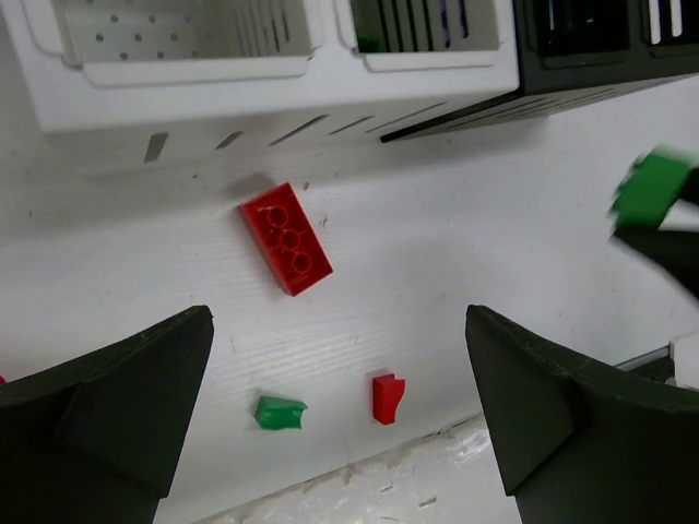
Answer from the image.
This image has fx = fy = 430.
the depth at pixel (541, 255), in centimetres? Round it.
40 cm
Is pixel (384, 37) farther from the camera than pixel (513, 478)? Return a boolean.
true
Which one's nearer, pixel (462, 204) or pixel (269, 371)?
pixel (269, 371)
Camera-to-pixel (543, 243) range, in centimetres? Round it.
40 cm
